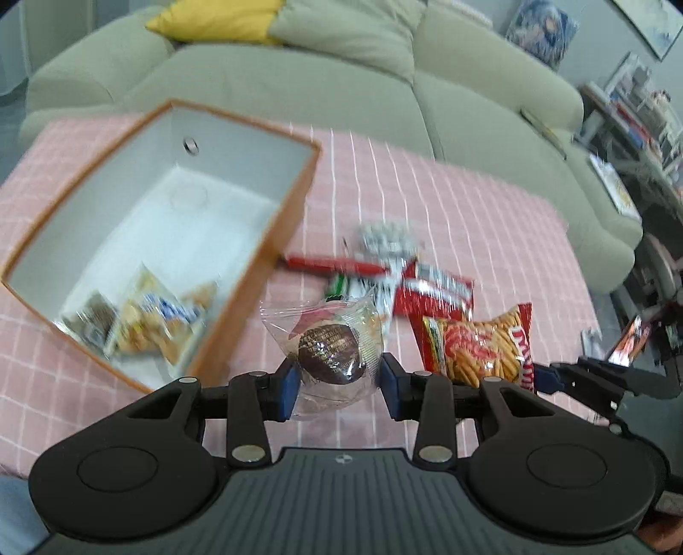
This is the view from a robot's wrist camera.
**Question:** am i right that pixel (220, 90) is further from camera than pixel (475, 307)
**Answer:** yes

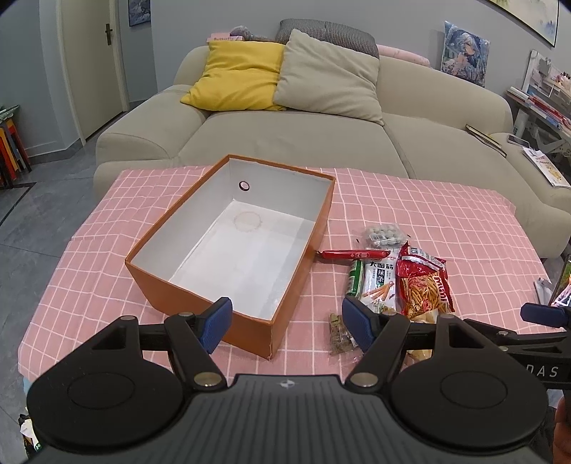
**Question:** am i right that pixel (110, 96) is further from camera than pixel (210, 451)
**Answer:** yes

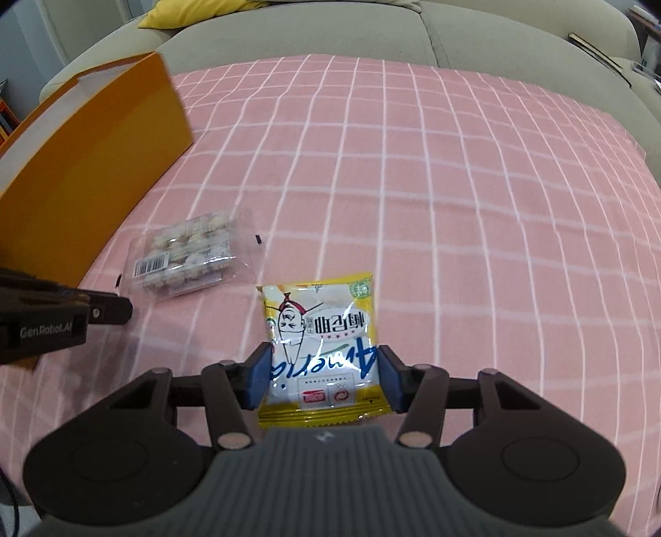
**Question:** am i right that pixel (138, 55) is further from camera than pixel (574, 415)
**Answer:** yes

